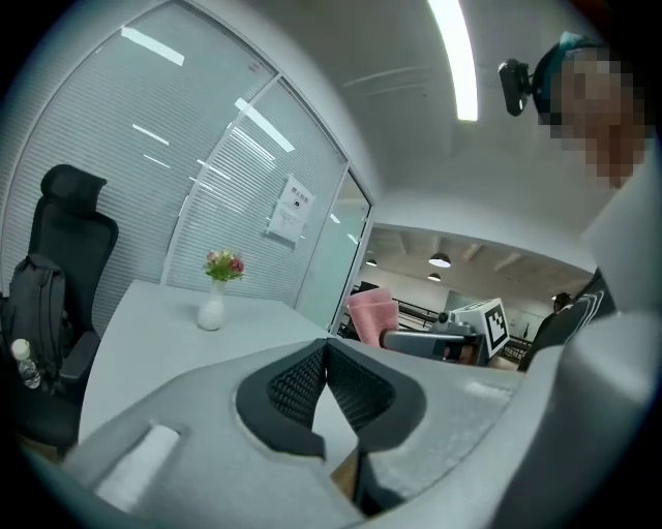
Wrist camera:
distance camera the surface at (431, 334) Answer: 0.153 m from the camera.
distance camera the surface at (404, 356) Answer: 0.073 m from the camera.
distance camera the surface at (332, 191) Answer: 1.614 m from the camera.
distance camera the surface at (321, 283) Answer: 1.827 m from the camera.
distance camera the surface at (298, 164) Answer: 1.200 m from the camera.
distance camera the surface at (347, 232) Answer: 2.109 m from the camera.
